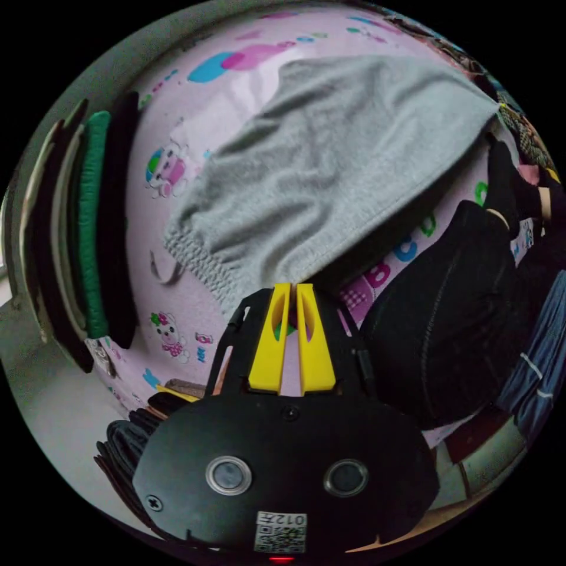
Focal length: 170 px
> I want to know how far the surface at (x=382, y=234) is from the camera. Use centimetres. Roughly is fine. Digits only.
19
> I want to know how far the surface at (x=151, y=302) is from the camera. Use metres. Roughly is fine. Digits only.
0.28
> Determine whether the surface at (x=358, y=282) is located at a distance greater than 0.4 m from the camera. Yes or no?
no
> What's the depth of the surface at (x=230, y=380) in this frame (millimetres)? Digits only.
61
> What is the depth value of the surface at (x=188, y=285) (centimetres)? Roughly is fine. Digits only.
25
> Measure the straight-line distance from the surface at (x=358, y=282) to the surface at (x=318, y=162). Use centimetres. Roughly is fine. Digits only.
16
